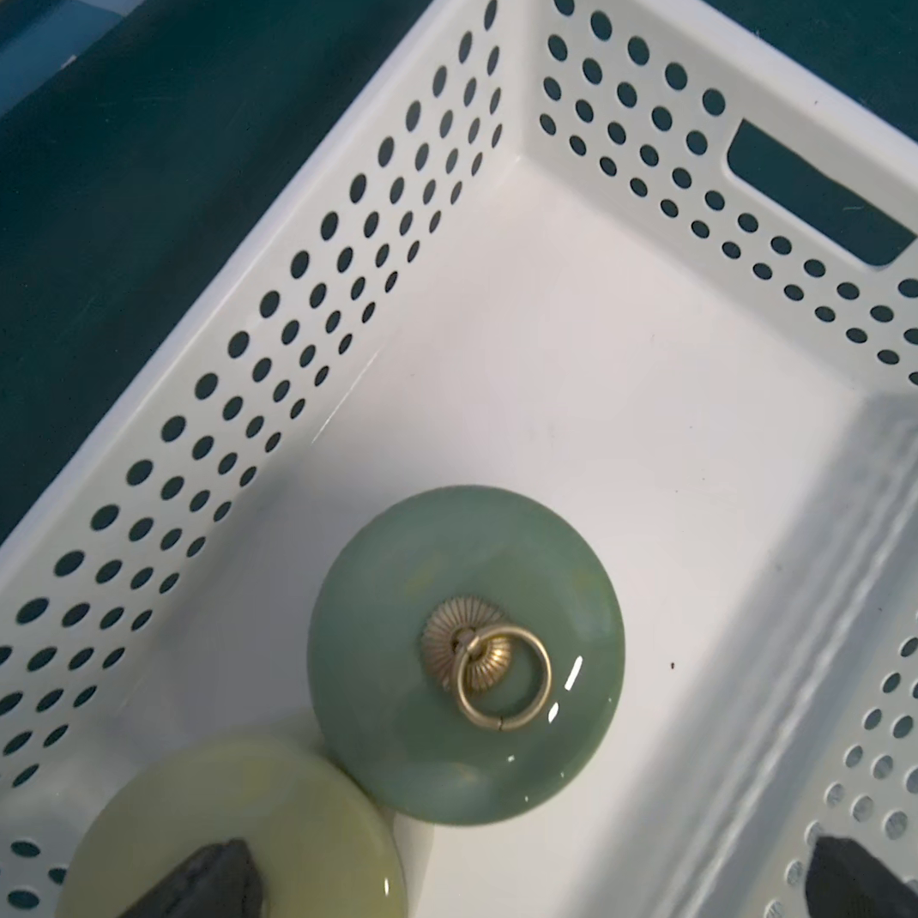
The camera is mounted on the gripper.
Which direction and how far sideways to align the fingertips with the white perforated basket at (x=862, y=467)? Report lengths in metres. 0.140 meters right.
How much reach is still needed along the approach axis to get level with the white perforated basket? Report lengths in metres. 0.167 meters.
